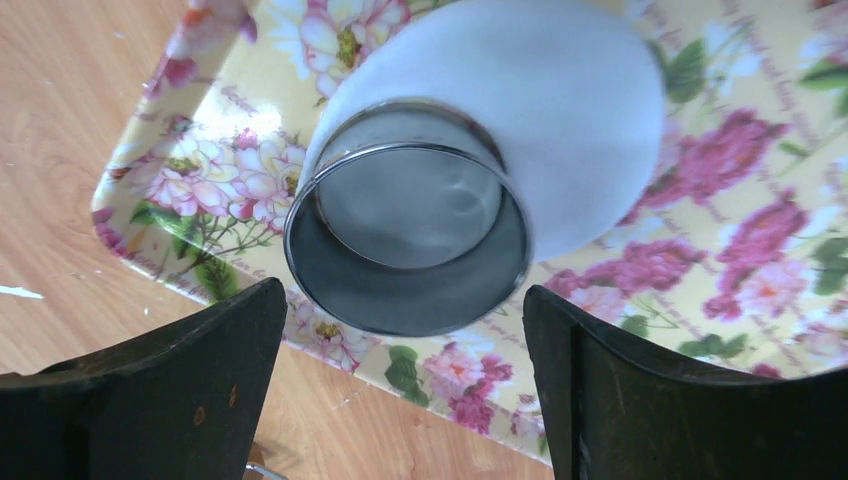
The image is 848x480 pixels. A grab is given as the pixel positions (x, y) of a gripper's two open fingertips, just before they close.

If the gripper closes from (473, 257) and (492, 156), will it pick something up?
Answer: No

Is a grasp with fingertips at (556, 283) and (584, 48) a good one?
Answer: No

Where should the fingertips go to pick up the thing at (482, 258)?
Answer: [[276, 206], [549, 217]]

